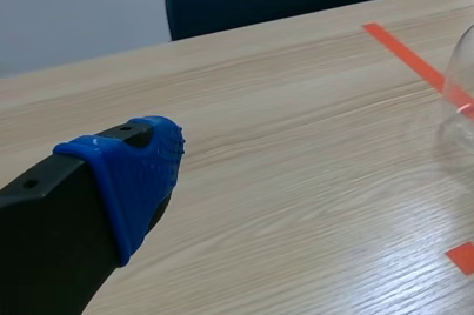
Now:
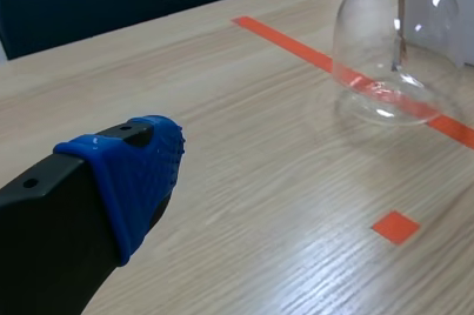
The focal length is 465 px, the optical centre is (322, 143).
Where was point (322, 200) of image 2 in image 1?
[408, 218]
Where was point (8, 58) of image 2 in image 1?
[172, 39]
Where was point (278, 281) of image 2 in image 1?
[353, 281]
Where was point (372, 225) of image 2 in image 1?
[447, 251]
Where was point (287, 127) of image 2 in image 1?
[391, 142]
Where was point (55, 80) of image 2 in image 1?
[205, 65]
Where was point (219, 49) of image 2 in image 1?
[345, 55]
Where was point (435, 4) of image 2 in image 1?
out of view
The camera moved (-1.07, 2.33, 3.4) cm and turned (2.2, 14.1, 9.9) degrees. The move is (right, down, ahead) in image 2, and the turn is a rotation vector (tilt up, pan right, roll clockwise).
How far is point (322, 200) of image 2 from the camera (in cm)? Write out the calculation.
In image 1: (408, 218)
Lens distortion: small
Without the rotation = (408, 218) rotated by (-2.2, -14.1, -9.9) degrees = (306, 229)
Disparity in y = 229 − 200 = 29 px
Pixels from centre = 229 − 143 = 86 px
Depth = (focal length × move down − pixels from centre × move ahead) ÷ disparity = (465 × 2.33 − 86 × 3.4) ÷ 29 = (1083.45 − 292.4) ÷ 29 = 791.05 ÷ 29 = 27.3 cm
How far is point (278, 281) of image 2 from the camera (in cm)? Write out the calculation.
In image 1: (353, 281)
Lens distortion: small
Without the rotation = (353, 281) rotated by (-2.2, -14.1, -9.9) degrees = (263, 304)
Disparity in y = 304 − 281 = 23 px
Pixels from centre = 304 − 143 = 161 px
Depth = (focal length × move down − pixels from centre × move ahead) ÷ disparity = (465 × 2.33 − 161 × 3.4) ÷ 23 = (1083.45 − 547.4) ÷ 23 = 536.05 ÷ 23 = 23.3 cm
